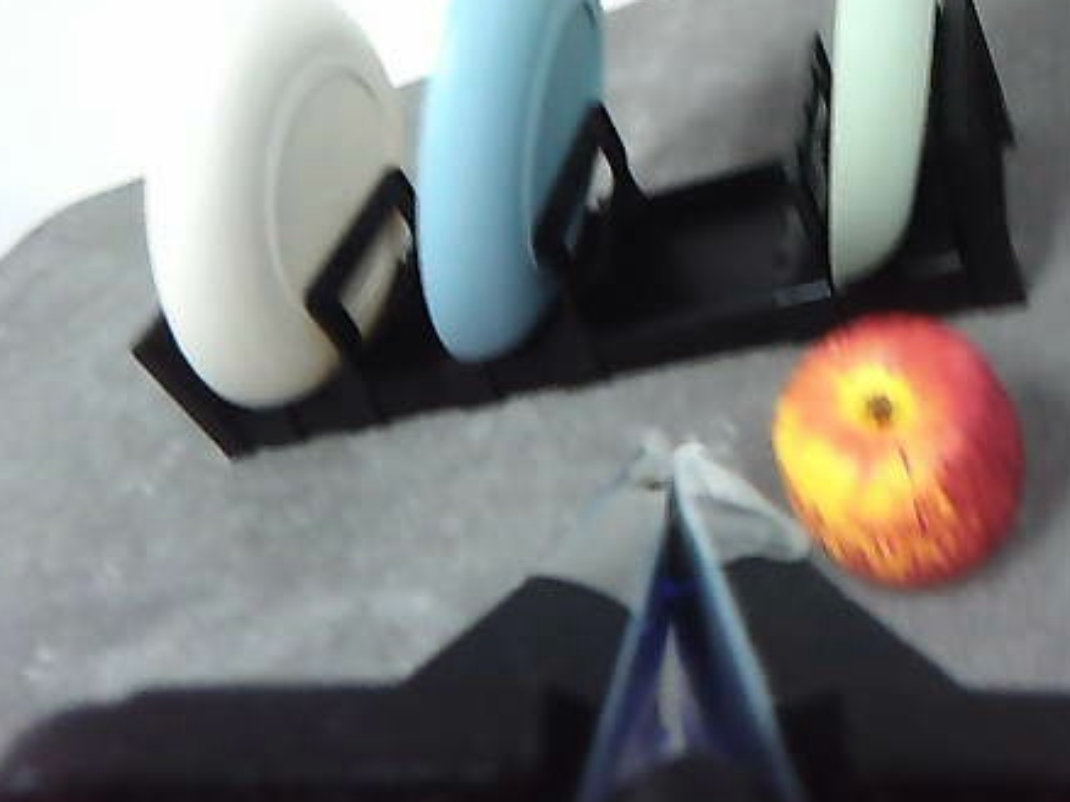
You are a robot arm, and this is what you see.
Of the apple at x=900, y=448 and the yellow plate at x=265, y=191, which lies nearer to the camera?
I'd say the apple.

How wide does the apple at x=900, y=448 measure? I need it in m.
0.069 meters or so.

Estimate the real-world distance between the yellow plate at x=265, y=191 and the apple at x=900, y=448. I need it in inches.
approx 11.8 inches

